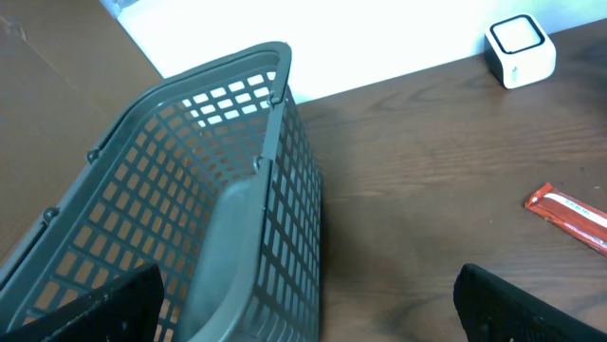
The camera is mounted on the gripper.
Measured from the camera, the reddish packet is 38.8 centimeters away.
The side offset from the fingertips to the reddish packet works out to 34.0 centimeters right.
